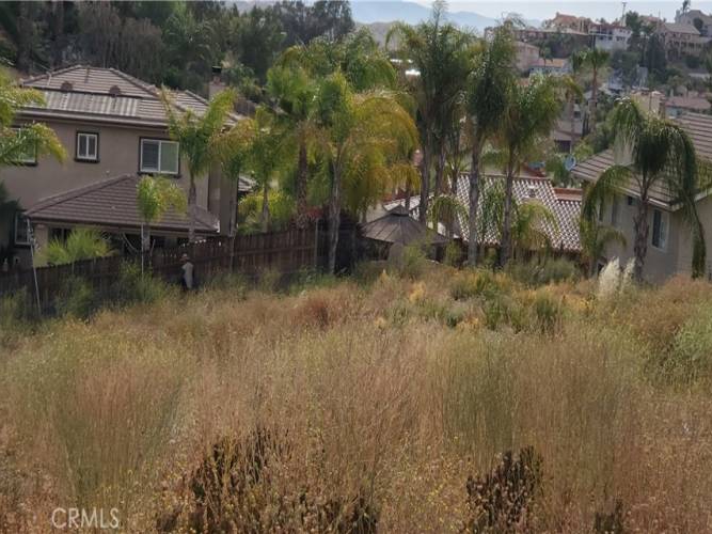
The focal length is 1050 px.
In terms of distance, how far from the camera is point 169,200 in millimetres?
23363

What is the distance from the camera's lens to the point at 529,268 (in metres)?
25.8

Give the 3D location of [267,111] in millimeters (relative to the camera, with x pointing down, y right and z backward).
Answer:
(-3638, -2075, -24613)

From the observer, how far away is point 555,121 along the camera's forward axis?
27846mm

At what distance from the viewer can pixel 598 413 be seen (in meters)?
8.11

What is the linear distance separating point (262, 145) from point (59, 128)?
617 centimetres

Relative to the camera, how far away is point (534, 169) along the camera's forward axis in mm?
60783

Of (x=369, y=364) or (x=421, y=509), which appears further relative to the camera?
(x=369, y=364)

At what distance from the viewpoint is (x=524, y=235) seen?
30.3 m

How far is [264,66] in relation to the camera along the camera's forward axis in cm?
7872

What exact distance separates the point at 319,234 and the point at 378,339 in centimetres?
1564

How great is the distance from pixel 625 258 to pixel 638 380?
67.4ft

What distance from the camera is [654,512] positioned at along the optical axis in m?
7.33

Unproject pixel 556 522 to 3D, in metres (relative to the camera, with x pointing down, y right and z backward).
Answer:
(1.81, 1.42, -7.47)

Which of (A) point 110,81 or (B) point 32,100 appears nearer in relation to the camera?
(B) point 32,100

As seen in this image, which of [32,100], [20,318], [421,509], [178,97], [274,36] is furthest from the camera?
[274,36]

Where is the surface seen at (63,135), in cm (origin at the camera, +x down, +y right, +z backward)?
(-341, -757, -2711)

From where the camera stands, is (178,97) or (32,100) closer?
(32,100)

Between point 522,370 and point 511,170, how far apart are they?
18.9 meters

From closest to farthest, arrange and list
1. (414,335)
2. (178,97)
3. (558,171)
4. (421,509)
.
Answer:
(421,509)
(414,335)
(178,97)
(558,171)

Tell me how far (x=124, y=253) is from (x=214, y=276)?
10.00ft

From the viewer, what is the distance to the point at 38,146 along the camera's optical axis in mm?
22776

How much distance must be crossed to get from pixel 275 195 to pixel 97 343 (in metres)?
18.1
